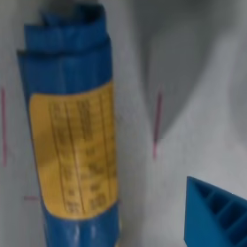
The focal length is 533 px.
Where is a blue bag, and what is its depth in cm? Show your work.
Location: (73, 173)
Edge pixels: (40, 187), (118, 180)
Size in pixels = sqrt((118 - 40)^2 + (187 - 180)^2) = 78 px
Real size ≈ 3.1 cm
Distance from the camera = focal length * real size / size in pixels = 533 * 3.1 / 78 = 21.2 cm
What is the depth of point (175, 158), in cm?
23.5
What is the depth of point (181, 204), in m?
0.244
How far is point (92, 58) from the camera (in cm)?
18.1
